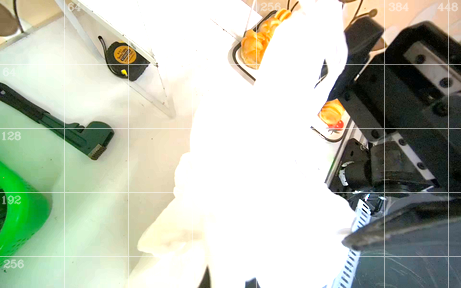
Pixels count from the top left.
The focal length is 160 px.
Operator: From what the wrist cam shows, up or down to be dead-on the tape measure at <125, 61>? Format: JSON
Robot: {"result": "up"}
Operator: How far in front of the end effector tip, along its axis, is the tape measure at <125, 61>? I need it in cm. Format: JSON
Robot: {"result_cm": 30.5}
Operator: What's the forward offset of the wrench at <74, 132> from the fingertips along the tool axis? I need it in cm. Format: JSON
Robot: {"result_cm": 20.7}
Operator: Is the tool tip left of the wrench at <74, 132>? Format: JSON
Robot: {"result": false}
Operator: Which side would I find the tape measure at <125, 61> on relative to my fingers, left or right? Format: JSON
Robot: {"result": "left"}
